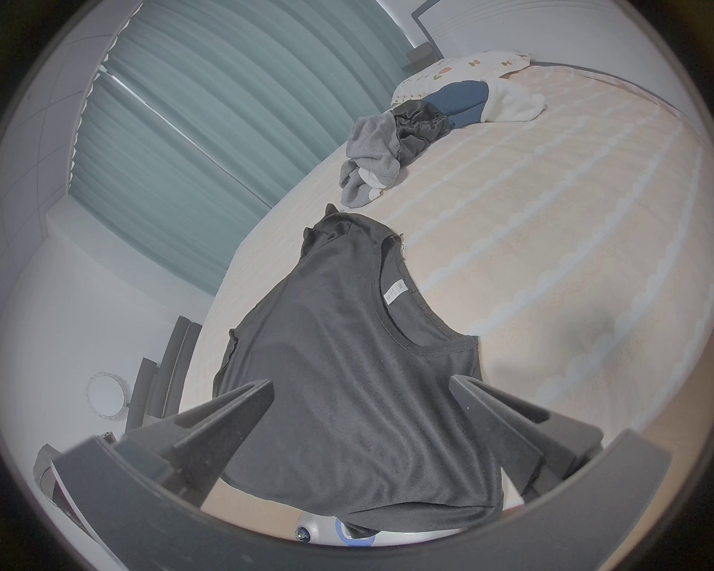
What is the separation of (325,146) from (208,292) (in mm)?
2355

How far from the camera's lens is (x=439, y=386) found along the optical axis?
146mm

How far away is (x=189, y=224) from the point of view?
151.5cm

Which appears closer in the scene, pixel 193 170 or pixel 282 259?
pixel 282 259

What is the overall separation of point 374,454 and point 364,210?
392 mm

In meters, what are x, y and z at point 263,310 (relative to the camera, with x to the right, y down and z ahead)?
(-0.223, 0.059, 0.435)

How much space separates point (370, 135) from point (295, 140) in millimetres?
1260

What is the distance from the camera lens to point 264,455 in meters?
0.214

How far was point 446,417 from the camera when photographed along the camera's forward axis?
128 mm

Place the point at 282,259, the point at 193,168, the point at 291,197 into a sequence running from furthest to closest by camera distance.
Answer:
1. the point at 193,168
2. the point at 291,197
3. the point at 282,259

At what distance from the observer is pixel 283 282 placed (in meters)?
0.436

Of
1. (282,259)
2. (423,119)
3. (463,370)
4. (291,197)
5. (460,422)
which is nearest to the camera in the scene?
(460,422)

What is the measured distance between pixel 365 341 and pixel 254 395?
159 mm

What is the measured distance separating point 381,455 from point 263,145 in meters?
1.776

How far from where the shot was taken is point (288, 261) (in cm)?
49.9

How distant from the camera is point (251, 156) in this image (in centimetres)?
122.3

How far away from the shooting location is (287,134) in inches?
45.63

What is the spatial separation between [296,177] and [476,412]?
1745 millimetres

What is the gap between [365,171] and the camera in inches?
15.63

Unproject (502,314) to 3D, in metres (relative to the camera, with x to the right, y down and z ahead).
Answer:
(0.131, 0.026, 0.146)

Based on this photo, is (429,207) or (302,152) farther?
(302,152)

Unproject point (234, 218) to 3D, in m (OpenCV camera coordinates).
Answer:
(-1.162, -0.641, 1.587)

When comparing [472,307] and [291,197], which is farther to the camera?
[291,197]
